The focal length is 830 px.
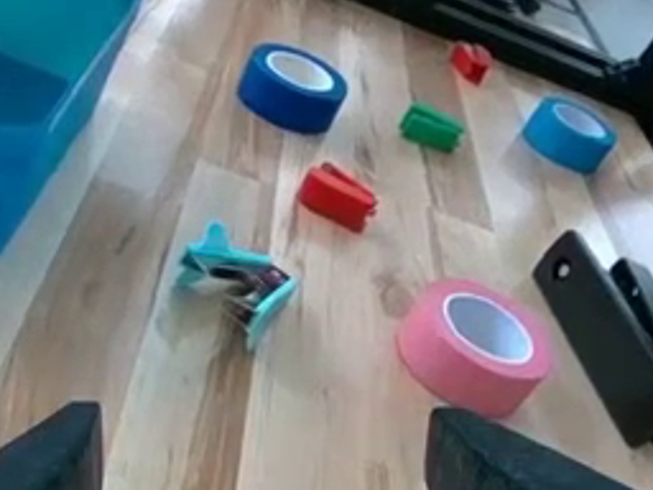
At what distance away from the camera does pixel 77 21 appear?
422 millimetres

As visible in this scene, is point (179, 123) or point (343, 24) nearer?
point (179, 123)

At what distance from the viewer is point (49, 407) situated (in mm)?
263

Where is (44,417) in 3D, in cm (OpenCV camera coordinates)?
(-9.3, 5.7, 25.9)

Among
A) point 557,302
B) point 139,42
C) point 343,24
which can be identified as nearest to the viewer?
point 557,302

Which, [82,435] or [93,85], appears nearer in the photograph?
[82,435]

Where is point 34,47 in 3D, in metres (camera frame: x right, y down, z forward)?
(-0.155, -0.105, 0.428)

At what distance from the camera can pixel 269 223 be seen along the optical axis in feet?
1.347

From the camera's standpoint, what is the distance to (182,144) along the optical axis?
43.3 cm

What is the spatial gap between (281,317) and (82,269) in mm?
87

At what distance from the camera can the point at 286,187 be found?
445mm

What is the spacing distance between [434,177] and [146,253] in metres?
0.232

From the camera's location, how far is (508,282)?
46.4 centimetres

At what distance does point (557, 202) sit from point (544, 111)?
0.091 meters

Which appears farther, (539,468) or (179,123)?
(179,123)

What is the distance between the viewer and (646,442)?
0.388 m

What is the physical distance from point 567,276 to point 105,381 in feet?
0.874

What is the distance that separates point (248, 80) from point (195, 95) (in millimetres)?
34

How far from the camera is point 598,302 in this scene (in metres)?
0.434

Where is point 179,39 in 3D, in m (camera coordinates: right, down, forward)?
(-0.096, -0.132, 0.536)

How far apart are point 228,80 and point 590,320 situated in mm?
251

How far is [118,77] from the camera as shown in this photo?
0.463m

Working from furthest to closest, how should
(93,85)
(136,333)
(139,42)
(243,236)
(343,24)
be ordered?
(343,24) > (139,42) > (243,236) > (93,85) > (136,333)
